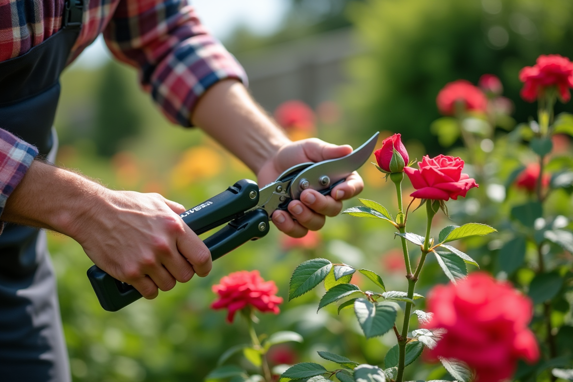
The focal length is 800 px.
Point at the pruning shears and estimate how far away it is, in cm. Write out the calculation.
Position in the image: (243, 213)
Edge pixels: (97, 293), (376, 137)
Apparent size = √((376 - 97)² + (293 - 137)²) = 320 px
True size ≈ 36.0 cm
Distance = focal length × true size / apparent size = 800 × 36.0 / 320 = 90.0 cm
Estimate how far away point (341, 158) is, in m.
0.937
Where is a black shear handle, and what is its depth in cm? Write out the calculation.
Position in the image: (201, 224)
Edge pixels: (98, 298), (258, 201)
Apparent size = √((258 - 98)² + (298 - 201)²) = 187 px
True size ≈ 20.5 cm
Distance = focal length × true size / apparent size = 800 × 20.5 / 187 = 87.7 cm
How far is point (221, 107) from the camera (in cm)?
104.8
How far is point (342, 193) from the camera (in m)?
0.932
